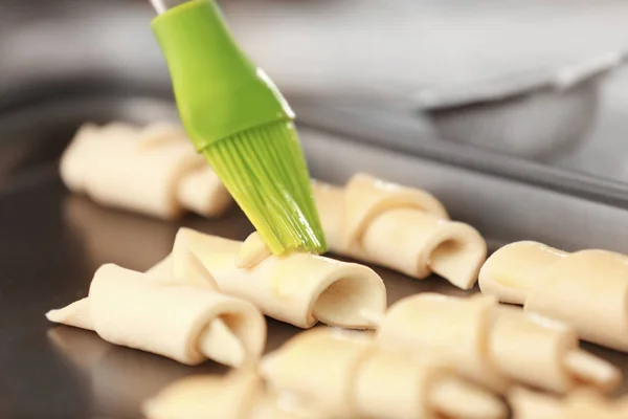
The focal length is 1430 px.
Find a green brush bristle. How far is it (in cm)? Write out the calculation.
Location: (271, 185)
Edges: (241, 132), (311, 251)
Apparent size = √((311 − 241)² + (251 − 132)²) = 138 px
Physical size ≈ 4.0 cm
Depth = focal length × physical size / apparent size = 1430 × 4.0 / 138 = 41.4 cm
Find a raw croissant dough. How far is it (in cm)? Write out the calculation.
Location: (496, 344)
Edges: (387, 314), (620, 377)
Apparent size = √((620 − 387)² + (377 − 314)²) = 241 px
Physical size ≈ 6.1 cm
Depth = focal length × physical size / apparent size = 1430 × 6.1 / 241 = 36.2 cm
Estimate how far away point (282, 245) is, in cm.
41.2
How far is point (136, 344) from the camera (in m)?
0.400
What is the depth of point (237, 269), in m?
0.417
